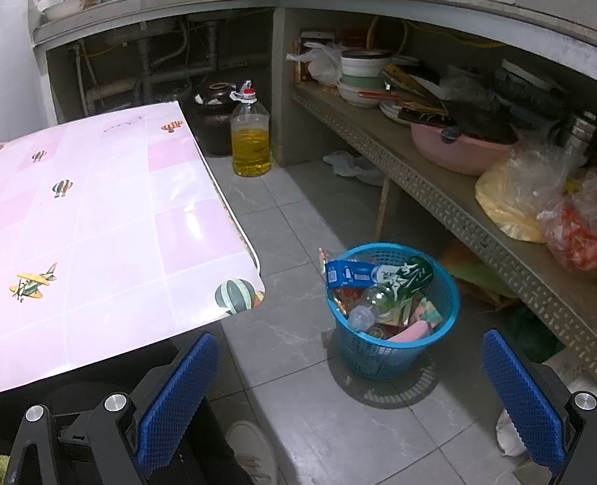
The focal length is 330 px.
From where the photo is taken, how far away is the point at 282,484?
49.0 centimetres

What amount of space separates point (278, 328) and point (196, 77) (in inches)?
51.83

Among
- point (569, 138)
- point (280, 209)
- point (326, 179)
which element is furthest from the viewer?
point (326, 179)

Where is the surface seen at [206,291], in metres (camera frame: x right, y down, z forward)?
(-0.071, 0.036, 0.243)

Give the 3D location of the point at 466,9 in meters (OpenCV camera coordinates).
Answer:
(0.217, -0.330, 0.327)

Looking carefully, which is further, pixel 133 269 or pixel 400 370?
pixel 400 370

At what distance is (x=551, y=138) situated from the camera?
603mm

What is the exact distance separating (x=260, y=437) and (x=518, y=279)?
1.677 ft

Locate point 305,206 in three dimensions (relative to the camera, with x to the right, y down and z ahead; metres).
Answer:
(0.022, -0.126, 1.141)

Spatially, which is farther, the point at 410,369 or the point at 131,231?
the point at 410,369

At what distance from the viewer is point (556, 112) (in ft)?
1.883

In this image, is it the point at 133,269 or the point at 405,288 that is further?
the point at 405,288

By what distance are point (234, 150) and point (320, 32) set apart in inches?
22.00

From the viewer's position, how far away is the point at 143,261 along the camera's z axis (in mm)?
268

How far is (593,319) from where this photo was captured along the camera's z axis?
1.044 ft

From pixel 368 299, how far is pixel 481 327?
41.9 cm

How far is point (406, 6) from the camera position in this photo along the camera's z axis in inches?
17.21

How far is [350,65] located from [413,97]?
317mm

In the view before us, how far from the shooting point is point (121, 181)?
1.236 ft

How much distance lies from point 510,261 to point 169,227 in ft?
1.570

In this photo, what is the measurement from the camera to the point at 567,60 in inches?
8.96

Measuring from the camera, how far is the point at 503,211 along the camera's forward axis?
0.475m

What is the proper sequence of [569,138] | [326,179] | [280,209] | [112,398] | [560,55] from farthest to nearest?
1. [326,179]
2. [280,209]
3. [569,138]
4. [560,55]
5. [112,398]
